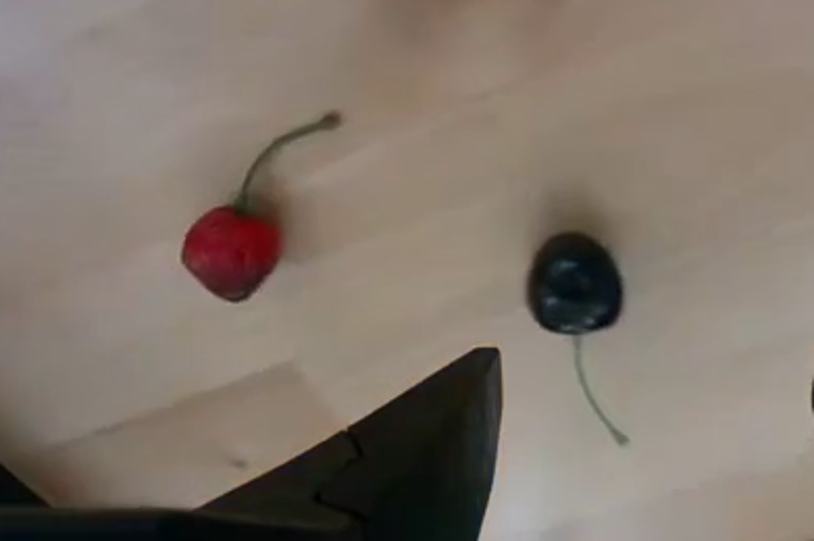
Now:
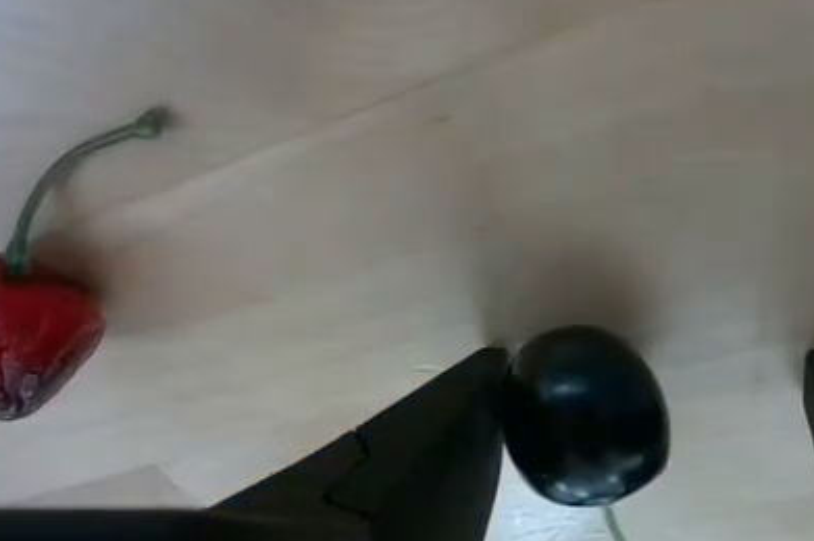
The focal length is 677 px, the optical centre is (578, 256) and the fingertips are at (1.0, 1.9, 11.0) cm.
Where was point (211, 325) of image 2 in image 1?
[347, 248]
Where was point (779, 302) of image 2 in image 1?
[678, 218]
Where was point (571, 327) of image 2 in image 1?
[566, 237]
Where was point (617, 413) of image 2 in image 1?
[589, 275]
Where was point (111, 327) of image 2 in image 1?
[287, 252]
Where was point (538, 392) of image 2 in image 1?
[547, 270]
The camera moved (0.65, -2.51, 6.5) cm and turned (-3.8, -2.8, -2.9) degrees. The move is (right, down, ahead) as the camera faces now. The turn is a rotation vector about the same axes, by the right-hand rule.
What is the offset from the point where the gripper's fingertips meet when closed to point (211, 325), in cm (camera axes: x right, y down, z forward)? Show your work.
Match in image 1: (347, 248)
Lens distortion: small
Corrected for the turn = (347, 248) rotated by (3.8, 2.8, 2.9) degrees = (384, 193)
Disparity in x = 384 − 211 = 173 px
Pixels from centre = 384 − 578 = -194 px
Depth = (focal length × move right − pixels from centre × move ahead) ÷ disparity = (677 × 0.65 − (-194) × 6.5) ÷ 173 = (440.05 − (-1261)) ÷ 173 = 1701.05 ÷ 173 = 9.8 cm
Right of the camera = (x − centre x) × depth ÷ focal length = (211 − 578) × 9.8 ÷ 677 = -5.3 cm
Down from the camera = (y − centre y) × depth ÷ focal length = (325 − 256) × 9.8 ÷ 677 = 1.0 cm
Offset = (right, down, depth) − fingertips = (-5.3, 1.0, 9.8) − (1.0, 1.9, 11.0) = (-6.3, -0.9, -1.2) cm
Between the fingers? no
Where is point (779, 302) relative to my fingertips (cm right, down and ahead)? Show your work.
Match in image 1: (678, 218)
Lens distortion: small
Corrected for the turn = (678, 218) rotated by (3.8, 2.8, 2.9) degrees = (716, 178)
Disparity in y = 178 − 302 = -124 px
Pixels from centre = 178 − 256 = -78 px
Depth = (focal length × move down − pixels from centre × move ahead) ÷ disparity = (677 × (-2.51) − (-78) × 6.5) ÷ (-124) = (-1699.27 − (-507)) ÷ (-124) = -1192.27 ÷ (-124) = 9.6 cm
Right of the camera = (x − centre x) × depth ÷ focal length = (779 − 578) × 9.6 ÷ 677 = 2.9 cm
Down from the camera = (y − centre y) × depth ÷ focal length = (302 − 256) × 9.6 ÷ 677 = 0.7 cm
Offset = (right, down, depth) − fingertips = (2.9, 0.7, 9.6) − (1.0, 1.9, 11.0) = (1.9, -1.2, -1.4) cm
Between the fingers? maybe
